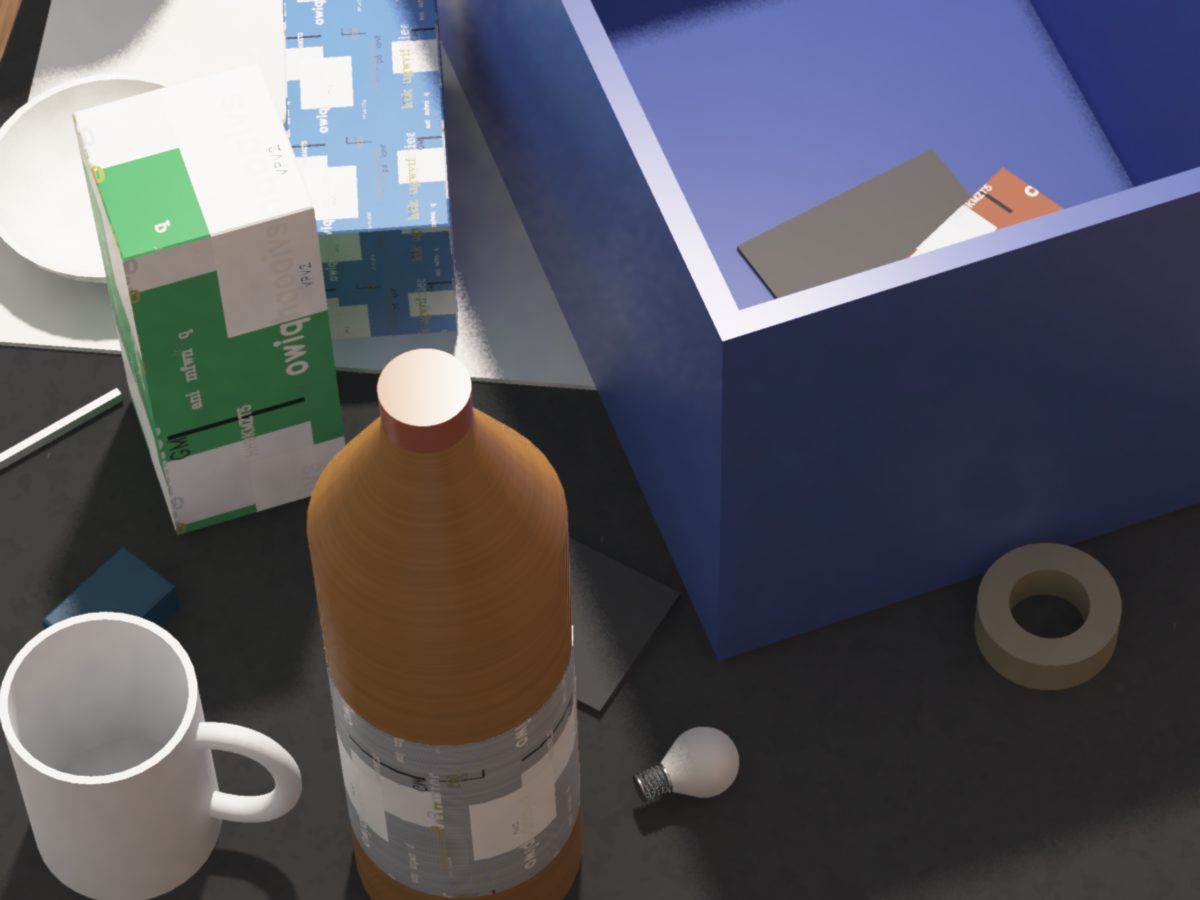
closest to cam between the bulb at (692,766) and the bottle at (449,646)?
The bottle.
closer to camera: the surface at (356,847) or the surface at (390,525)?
The surface at (390,525).
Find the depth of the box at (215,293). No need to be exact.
~5ft.
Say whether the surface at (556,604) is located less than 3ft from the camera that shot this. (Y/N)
N.
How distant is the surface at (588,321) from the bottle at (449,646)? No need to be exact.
~1ft.
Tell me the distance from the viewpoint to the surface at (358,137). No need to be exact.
~5ft.
